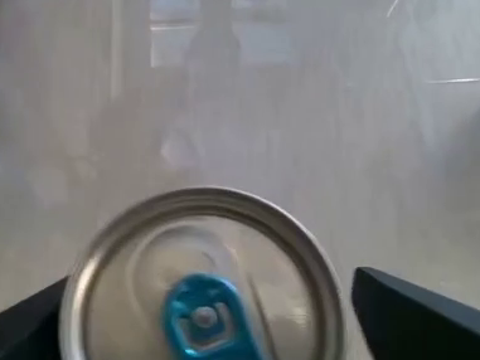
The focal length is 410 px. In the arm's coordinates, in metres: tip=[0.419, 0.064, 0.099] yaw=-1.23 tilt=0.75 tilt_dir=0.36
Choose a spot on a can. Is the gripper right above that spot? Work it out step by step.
Can: pixel (211, 303)
Going straight down, the gripper lands at: (232, 285)
Error right in the image ≈ -0.007 m
Error up in the image ≈ -0.010 m
Image right, in the arm's axes = (cos(yaw), sin(yaw)) = (cos(-1.23), sin(-1.23)) = (0.334, -0.942)
Image up, in the arm's axes = (-sin(yaw), cos(yaw)) = (0.942, 0.334)
Move = error right × image right + error up × image up = -0.007 × (0.334, -0.942) + (-0.010) × (0.942, 0.334) = (-0.012, 0.003) m
Target = tip + move = (0.419, 0.064) + (-0.012, 0.003) = (0.407, 0.067) m
Distance to move = √((-0.012)² + 0.003²) = 0.012 m
Lined up (within 0.02 m)? 0.012 < 0.02, so yes
